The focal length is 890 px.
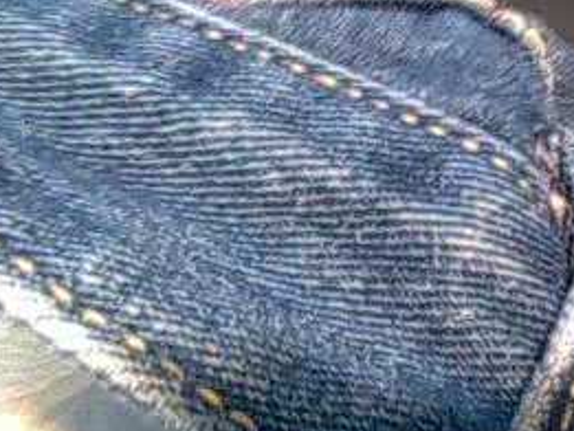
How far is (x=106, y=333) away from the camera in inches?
2.71

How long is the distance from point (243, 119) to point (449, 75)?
2.3 cm

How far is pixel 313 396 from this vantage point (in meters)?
0.067

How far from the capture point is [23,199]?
0.247 ft

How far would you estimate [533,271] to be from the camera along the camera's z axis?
0.072m

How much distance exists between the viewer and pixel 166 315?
0.070 metres

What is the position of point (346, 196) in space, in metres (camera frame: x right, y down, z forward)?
(0.005, -0.002, 0.077)

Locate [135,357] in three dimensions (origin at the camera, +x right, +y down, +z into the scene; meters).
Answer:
(-0.010, 0.010, 0.068)

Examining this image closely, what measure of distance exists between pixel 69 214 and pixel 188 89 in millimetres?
22

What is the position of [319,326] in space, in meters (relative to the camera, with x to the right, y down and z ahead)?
(0.003, 0.008, 0.070)

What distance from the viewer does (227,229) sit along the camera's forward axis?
0.258ft

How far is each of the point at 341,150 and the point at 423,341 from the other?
0.064 feet

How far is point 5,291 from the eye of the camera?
7.1 cm

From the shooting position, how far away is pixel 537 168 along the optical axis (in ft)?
0.260

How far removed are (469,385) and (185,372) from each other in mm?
21

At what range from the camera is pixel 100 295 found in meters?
0.070
